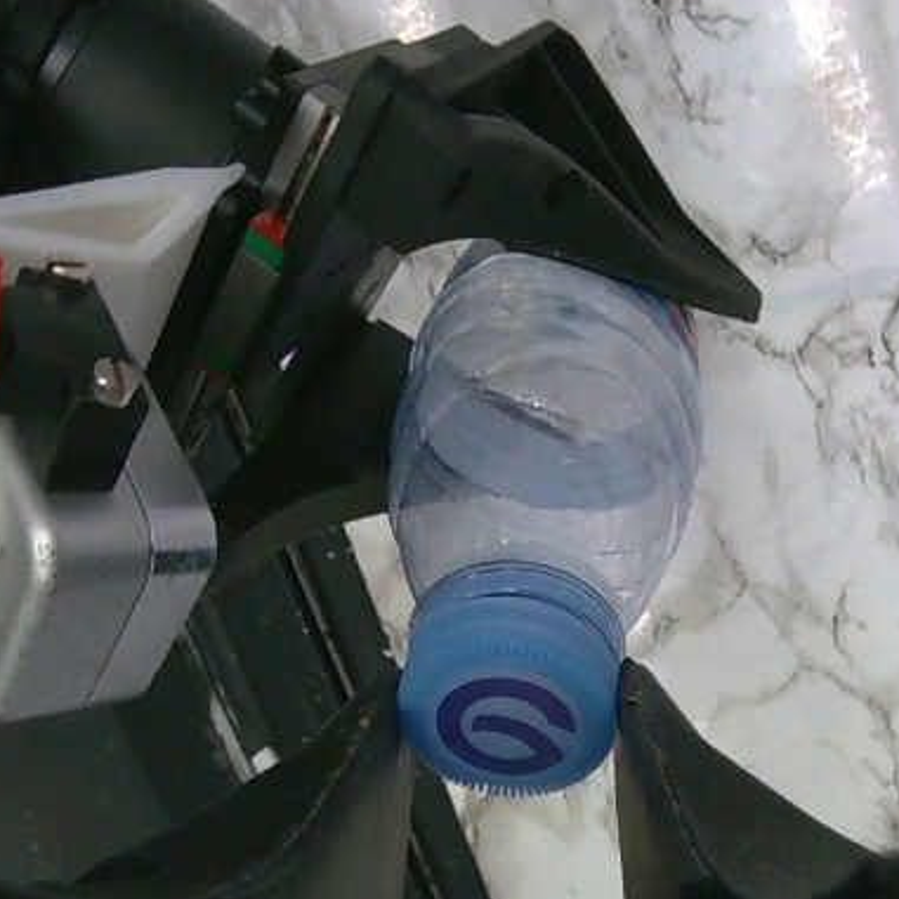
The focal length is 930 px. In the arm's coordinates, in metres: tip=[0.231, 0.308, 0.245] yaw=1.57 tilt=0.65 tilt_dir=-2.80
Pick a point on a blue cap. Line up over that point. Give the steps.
Blue cap: at (513, 664)
Where the gripper would land: (515, 686)
Offset right in the picture ~ 0.006 m
Offset up in the picture ~ 0.012 m
Picture right, in the arm's axes = (cos(yaw), sin(yaw)) = (cos(1.57), sin(1.57)) = (0.001, 1.000)
Picture up, in the arm's axes = (-sin(yaw), cos(yaw)) = (-1.000, 0.001)
Move = offset right * picture right + offset up * picture up = 0.006 * (0.001, 1.000) + 0.012 * (-1.000, 0.001) = (-0.012, 0.006) m
New position = tip + move = (0.231, 0.308) + (-0.012, 0.006) = (0.219, 0.314) m
Length of the move = sqrt((-0.012)**2 + 0.006**2) = 0.013 m
Already lined up (within 0.02 m)? 0.013 < 0.02, so yes
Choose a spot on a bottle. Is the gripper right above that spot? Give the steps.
Bottle: at (543, 447)
Where the gripper would land: (515, 686)
Offset right in the picture ~ 0.000 m
Offset up in the picture ~ 0.036 m
Picture right, in the arm's axes = (cos(yaw), sin(yaw)) = (cos(1.57), sin(1.57)) = (0.001, 1.000)
Picture up, in the arm's axes = (-sin(yaw), cos(yaw)) = (-1.000, 0.001)
Move = offset right * picture right + offset up * picture up = 0.000 * (0.001, 1.000) + 0.036 * (-1.000, 0.001) = (-0.036, 0.000) m
New position = tip + move = (0.231, 0.308) + (-0.036, 0.000) = (0.195, 0.308) m
Length of the move = sqrt((-0.036)**2 + 0.000**2) = 0.036 m
Lined up (within 0.02 m)? 0.036 >= 0.02, so no
